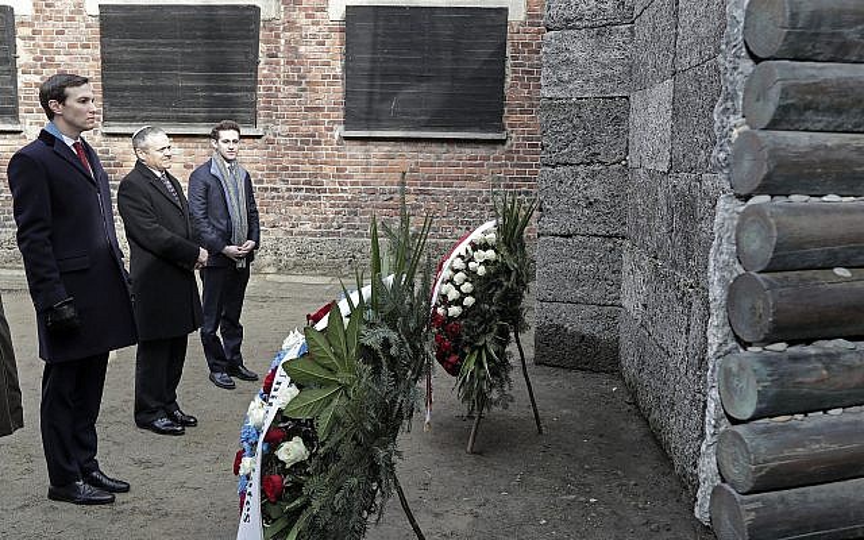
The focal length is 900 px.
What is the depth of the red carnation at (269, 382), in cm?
328.4
